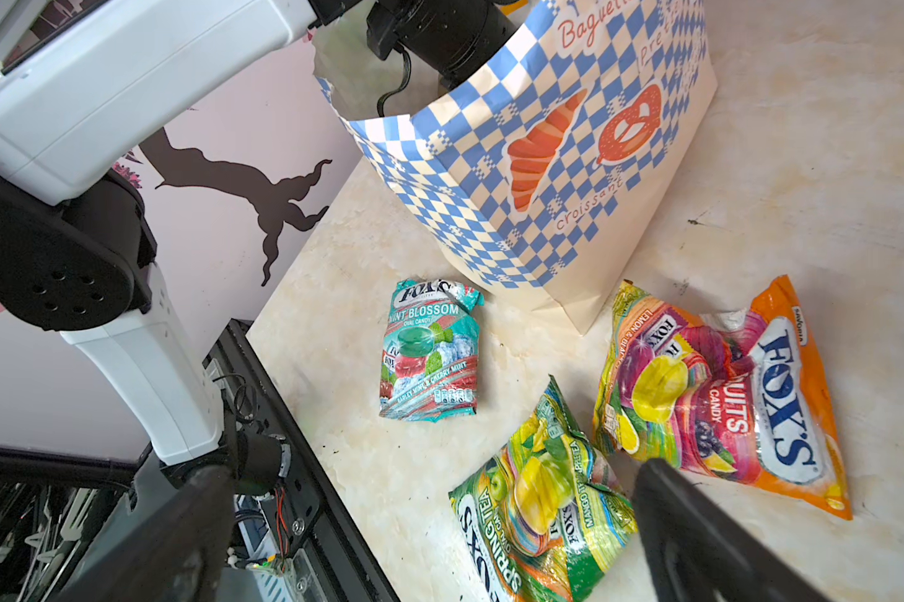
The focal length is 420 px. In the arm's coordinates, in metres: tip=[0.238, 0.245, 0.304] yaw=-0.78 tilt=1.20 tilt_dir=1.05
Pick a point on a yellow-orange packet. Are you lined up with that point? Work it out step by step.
Yellow-orange packet: at (715, 392)
Where the gripper would land, going straight down: (661, 547)
Error right in the picture: about 0.066 m
Error up in the picture: about 0.072 m
Picture right, in the arm's axes = (cos(yaw), sin(yaw)) = (cos(-0.78), sin(-0.78)) = (0.711, -0.703)
Picture up, in the arm's axes = (-sin(yaw), cos(yaw)) = (0.703, 0.711)
Move = error right * picture right + error up * picture up = 0.066 * (0.711, -0.703) + 0.072 * (0.703, 0.711) = (0.098, 0.005) m
Goal = tip + move = (0.238, 0.245) + (0.098, 0.005) = (0.336, 0.250) m
Distance to move = sqrt(0.098^2 + 0.005^2) = 0.098 m
Lined up (within 0.02 m)? 0.098 >= 0.02, so no
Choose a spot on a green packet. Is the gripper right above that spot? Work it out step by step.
Green packet: at (542, 508)
Where the gripper would land, going straight down: (661, 547)
Error right in the picture: about -0.066 m
Error up in the picture: about 0.024 m
Picture right, in the arm's axes = (cos(yaw), sin(yaw)) = (cos(-0.78), sin(-0.78)) = (0.711, -0.703)
Picture up, in the arm's axes = (-sin(yaw), cos(yaw)) = (0.703, 0.711)
Move = error right * picture right + error up * picture up = -0.066 * (0.711, -0.703) + 0.024 * (0.703, 0.711) = (-0.030, 0.063) m
Goal = tip + move = (0.238, 0.245) + (-0.030, 0.063) = (0.208, 0.308) m
Distance to move = sqrt((-0.030)^2 + 0.063^2) = 0.070 m
Lined up (within 0.02 m)? 0.070 >= 0.02, so no
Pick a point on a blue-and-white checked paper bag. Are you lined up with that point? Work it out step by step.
Blue-and-white checked paper bag: at (542, 232)
Where the gripper would land, going straight down: (661, 547)
Error right in the picture: about 0.002 m
Error up in the picture: about 0.160 m
Picture right, in the arm's axes = (cos(yaw), sin(yaw)) = (cos(-0.78), sin(-0.78)) = (0.711, -0.703)
Picture up, in the arm's axes = (-sin(yaw), cos(yaw)) = (0.703, 0.711)
Move = error right * picture right + error up * picture up = 0.002 * (0.711, -0.703) + 0.160 * (0.703, 0.711) = (0.114, 0.112) m
Goal = tip + move = (0.238, 0.245) + (0.114, 0.112) = (0.352, 0.357) m
Distance to move = sqrt(0.114^2 + 0.112^2) = 0.160 m
Lined up (within 0.02 m)? 0.160 >= 0.02, so no
